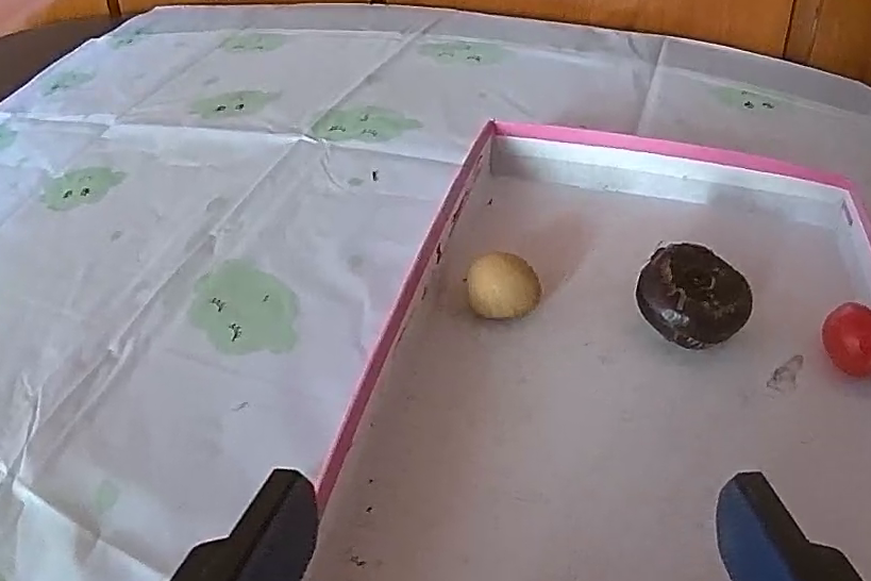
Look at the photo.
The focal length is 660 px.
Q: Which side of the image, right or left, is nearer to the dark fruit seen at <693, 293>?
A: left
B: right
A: B
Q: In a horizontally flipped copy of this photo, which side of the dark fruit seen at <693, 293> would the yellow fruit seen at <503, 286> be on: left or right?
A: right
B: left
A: A
